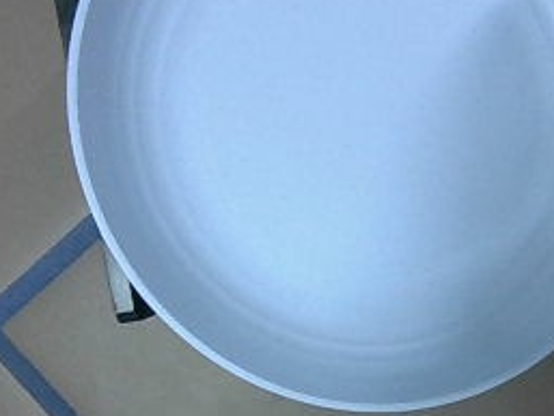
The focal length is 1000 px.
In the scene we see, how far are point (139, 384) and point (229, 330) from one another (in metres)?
0.081

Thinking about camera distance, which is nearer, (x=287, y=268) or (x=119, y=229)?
(x=119, y=229)

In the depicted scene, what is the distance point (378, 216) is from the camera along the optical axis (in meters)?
0.358

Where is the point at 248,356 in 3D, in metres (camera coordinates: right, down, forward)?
(-0.009, 0.050, 0.339)

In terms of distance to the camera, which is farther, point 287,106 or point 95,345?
point 95,345

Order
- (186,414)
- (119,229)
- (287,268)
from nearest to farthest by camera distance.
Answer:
(119,229) → (287,268) → (186,414)

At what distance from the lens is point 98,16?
1.070ft

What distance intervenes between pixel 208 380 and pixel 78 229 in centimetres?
7.7

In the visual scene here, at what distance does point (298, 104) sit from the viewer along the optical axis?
357 mm

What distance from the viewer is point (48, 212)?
409 mm

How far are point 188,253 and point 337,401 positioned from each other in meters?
0.073

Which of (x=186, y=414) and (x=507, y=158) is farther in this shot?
(x=186, y=414)

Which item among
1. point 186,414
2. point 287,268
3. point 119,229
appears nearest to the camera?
point 119,229

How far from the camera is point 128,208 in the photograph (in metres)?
0.340

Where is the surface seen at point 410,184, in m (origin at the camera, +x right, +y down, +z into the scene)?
(0.047, -0.009, 0.356)

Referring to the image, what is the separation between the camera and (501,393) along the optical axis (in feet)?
1.232

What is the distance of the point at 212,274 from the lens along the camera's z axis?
1.160ft

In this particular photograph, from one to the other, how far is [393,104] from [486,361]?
0.315 feet

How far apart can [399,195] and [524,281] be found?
2.15 inches

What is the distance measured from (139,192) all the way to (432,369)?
0.378 ft

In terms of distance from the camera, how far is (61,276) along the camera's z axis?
411 millimetres

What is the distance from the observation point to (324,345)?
1.150ft

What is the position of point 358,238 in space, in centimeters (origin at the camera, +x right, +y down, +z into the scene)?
(2.9, 1.1, 35.9)
